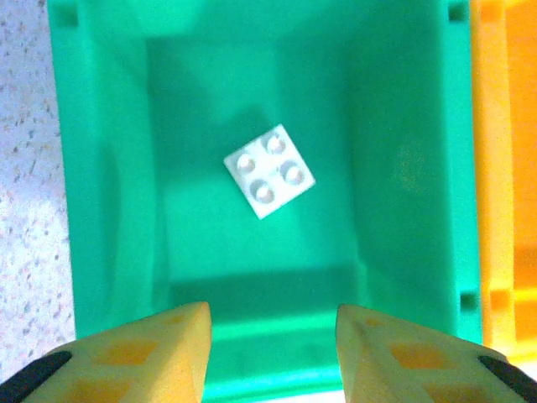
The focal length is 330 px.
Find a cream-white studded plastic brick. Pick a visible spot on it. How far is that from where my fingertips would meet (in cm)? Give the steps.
Where the fingertips would meet: pixel (272, 321), depth ≈ 9.3 cm
Cream-white studded plastic brick: pixel (269, 170), depth ≈ 14.9 cm
Ahead = object depth - fingertip depth = 14.9 - 9.3 = 5.6 cm
Right of the fingertips ≈ -0.1 cm
Down from the fingertips ≈ -4.8 cm
Distance = sqrt(ahead^2 + right^2 + down^2) = sqrt(5.6^2 + (-0.1)^2 + (-4.8)^2) = 7.4 cm
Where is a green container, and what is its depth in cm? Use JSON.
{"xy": [169, 84], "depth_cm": 15.8}
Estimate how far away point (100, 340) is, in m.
0.067
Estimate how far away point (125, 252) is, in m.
0.105
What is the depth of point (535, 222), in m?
0.185
